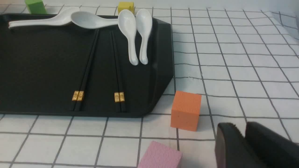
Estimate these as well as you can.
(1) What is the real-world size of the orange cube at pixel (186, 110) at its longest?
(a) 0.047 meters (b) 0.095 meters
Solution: (a) 0.047 meters
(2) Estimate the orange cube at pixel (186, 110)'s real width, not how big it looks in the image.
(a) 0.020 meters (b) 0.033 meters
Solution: (b) 0.033 meters
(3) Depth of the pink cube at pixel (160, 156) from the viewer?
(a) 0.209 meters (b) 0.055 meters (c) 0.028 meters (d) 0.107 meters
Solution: (a) 0.209 meters
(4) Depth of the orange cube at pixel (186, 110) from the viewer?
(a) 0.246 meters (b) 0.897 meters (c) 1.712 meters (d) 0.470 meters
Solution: (a) 0.246 meters
